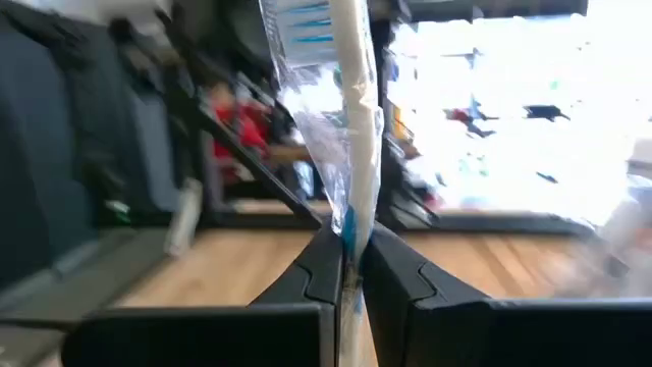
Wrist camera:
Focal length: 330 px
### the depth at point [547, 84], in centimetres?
346.2

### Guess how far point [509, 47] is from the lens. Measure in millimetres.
3460

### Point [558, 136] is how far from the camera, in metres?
3.513

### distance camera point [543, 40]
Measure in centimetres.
341.8

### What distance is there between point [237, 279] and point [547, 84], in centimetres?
404.6

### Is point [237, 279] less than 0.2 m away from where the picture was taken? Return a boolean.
False

